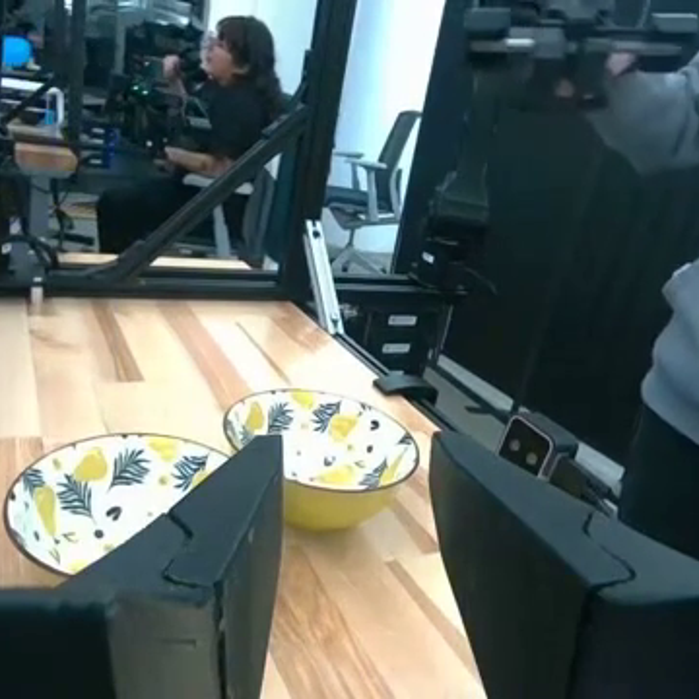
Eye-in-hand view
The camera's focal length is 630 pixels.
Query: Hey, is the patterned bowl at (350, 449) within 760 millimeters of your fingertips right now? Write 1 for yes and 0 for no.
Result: 1
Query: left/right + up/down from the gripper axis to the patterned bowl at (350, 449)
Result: 20 millimeters right, then 155 millimeters down
